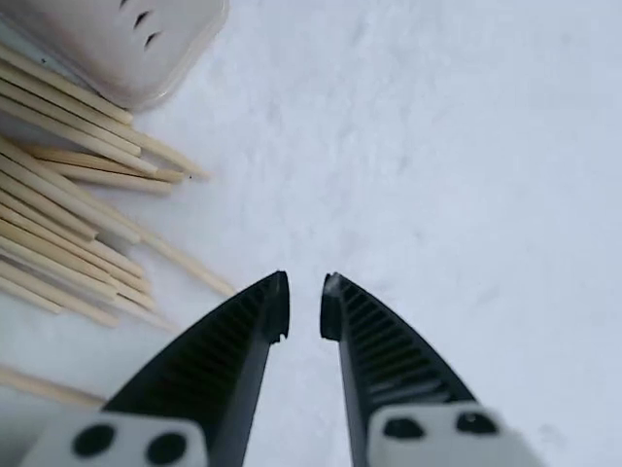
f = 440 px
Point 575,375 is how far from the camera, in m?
About 0.234 metres
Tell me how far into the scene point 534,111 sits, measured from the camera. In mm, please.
About 227 millimetres
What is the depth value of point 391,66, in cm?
About 21.5 centimetres
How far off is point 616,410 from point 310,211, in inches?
About 7.9 inches
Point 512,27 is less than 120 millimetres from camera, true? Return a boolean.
False
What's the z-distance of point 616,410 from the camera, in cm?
About 23.9 centimetres
